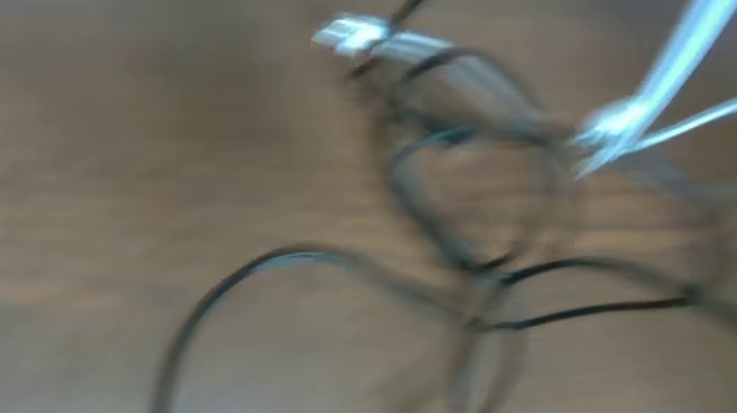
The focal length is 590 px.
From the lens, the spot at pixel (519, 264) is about 410 millimeters away.
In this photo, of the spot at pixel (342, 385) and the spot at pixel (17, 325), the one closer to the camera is the spot at pixel (17, 325).
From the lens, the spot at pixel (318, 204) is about 373 millimeters away.
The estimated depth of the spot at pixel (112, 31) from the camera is 359 millimeters.
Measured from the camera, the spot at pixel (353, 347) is 356 millimeters away.
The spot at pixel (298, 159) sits 376 millimeters from the camera.
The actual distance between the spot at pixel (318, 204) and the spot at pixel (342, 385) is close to 113 millimeters.
